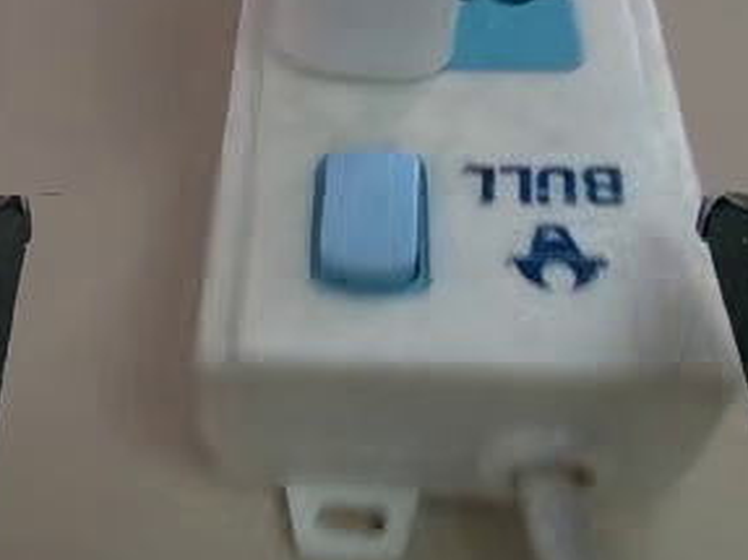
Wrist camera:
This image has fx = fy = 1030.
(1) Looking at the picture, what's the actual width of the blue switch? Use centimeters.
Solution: Around 1.2 centimeters across.
